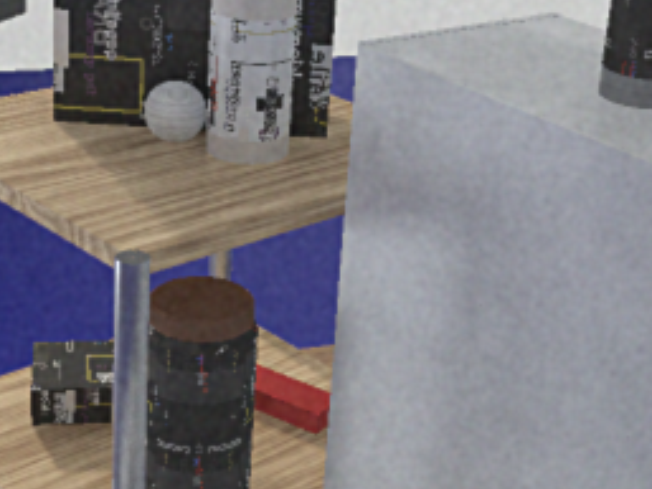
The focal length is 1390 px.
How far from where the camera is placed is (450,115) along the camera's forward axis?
2.327 feet

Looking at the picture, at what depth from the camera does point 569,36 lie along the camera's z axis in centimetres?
80.2

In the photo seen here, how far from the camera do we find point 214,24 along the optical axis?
0.852 m

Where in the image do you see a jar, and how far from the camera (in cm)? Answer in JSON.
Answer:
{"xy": [199, 401], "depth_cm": 84.3}

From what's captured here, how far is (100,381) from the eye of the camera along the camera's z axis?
99.1cm

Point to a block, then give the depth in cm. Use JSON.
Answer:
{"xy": [290, 401], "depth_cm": 100.7}

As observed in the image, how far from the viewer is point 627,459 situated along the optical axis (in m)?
0.661

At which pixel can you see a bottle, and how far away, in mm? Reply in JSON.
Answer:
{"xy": [252, 41], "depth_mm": 843}

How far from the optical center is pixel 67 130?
2.983 feet

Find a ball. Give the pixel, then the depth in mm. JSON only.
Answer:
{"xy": [176, 110], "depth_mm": 877}
